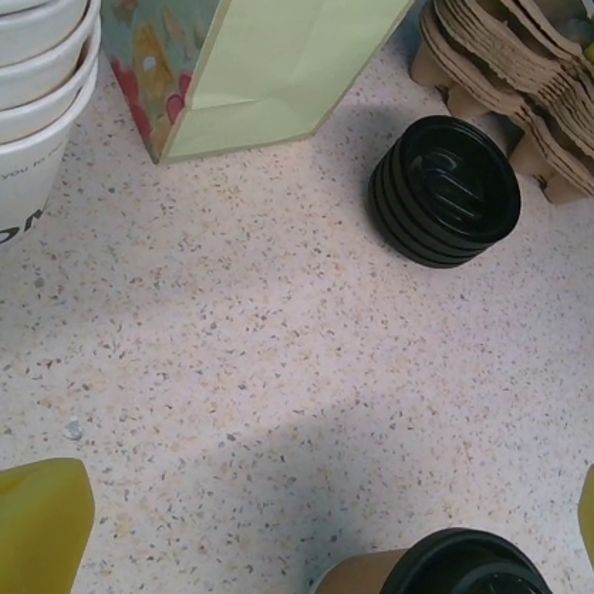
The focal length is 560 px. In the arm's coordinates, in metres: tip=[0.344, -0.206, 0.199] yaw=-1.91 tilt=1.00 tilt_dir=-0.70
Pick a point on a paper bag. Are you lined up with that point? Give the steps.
Paper bag: at (236, 44)
Spot straight below the gripper: (133, 518)
Gap right in the picture ≈ -0.004 m
Gap up in the picture ≈ 0.187 m
Picture right, in the arm's axes = (cos(yaw), sin(yaw)) = (cos(-1.91), sin(-1.91)) = (-0.333, -0.943)
Picture up, in the arm's axes = (-sin(yaw), cos(yaw)) = (0.943, -0.333)
Move = gap right × picture right + gap up × picture up = -0.004 × (-0.333, -0.943) + 0.187 × (0.943, -0.333) = (0.178, -0.058) m
New position = tip + move = (0.344, -0.206) + (0.178, -0.058) = (0.522, -0.264) m
Length of the move = √(0.178² + (-0.058)²) = 0.187 m
Lined up (within 0.02 m)? 0.187 ≥ 0.02, so no
